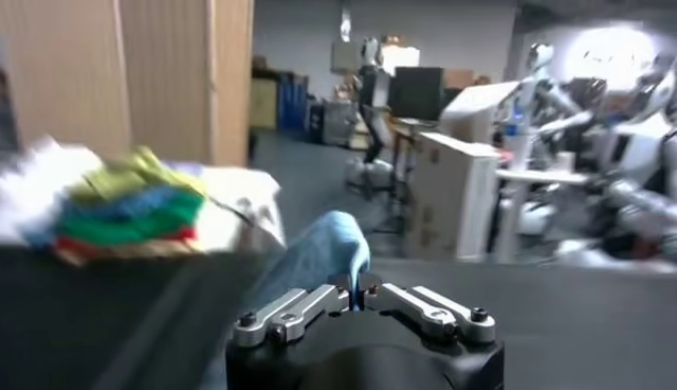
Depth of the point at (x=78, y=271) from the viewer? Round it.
In camera coordinates, the point at (x=78, y=271) has a depth of 2ft.
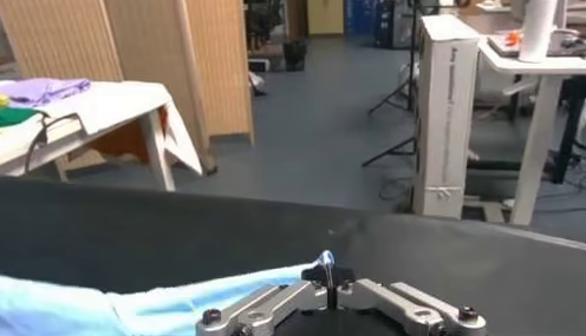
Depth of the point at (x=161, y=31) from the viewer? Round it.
In camera coordinates, the point at (x=161, y=31) has a depth of 7ft.
